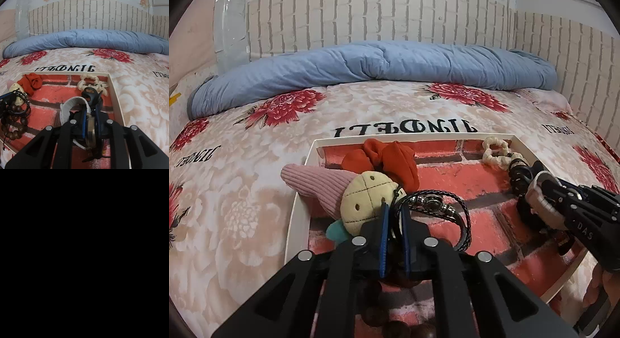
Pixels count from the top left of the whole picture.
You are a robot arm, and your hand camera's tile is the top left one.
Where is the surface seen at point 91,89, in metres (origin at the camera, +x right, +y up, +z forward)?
(0.015, -0.012, 0.175)

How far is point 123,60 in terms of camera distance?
39.4 cm

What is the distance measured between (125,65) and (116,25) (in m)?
0.83

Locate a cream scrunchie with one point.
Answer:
(90, 83)

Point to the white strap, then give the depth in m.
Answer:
[66, 108], 0.131 m

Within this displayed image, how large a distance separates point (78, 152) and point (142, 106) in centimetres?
18.2

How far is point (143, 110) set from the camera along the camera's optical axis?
5.89 inches

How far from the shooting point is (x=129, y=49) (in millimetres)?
537

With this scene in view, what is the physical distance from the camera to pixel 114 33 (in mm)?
560

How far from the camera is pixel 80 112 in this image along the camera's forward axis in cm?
10.2

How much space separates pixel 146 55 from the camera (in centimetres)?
54.8

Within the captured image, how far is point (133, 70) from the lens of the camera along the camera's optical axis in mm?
298

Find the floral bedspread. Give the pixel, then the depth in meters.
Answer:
[148, 97], 0.181 meters

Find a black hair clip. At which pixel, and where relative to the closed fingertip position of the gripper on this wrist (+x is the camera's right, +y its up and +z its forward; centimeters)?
(90, 93), offset (0.1, 1.9, 3.2)

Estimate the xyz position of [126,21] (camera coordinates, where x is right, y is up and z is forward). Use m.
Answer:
(0.525, 0.833, 0.703)

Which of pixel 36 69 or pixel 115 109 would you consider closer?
pixel 115 109

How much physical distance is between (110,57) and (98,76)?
236 millimetres

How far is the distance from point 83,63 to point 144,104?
0.29 meters

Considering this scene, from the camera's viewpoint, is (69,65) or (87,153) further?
(69,65)

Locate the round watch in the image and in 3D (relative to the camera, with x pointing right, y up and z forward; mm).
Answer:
(90, 125), at (6, -48, 86)

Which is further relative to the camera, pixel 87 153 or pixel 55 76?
pixel 55 76

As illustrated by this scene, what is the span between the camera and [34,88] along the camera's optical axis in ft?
0.65
